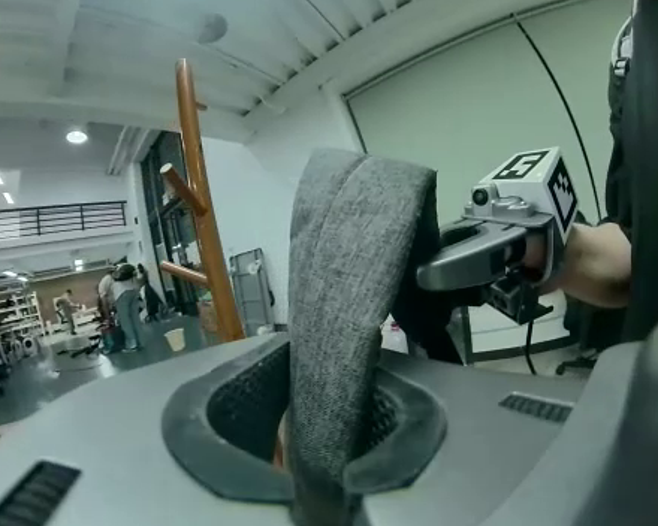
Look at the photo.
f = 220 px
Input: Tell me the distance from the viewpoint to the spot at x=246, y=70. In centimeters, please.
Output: 142.3 cm
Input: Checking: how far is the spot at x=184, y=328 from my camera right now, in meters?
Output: 3.505 m
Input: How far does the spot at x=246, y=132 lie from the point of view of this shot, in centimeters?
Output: 213.4 cm
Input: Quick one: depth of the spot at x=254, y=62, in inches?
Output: 53.4 in
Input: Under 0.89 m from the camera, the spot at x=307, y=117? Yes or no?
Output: no
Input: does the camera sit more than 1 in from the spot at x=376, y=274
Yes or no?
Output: yes
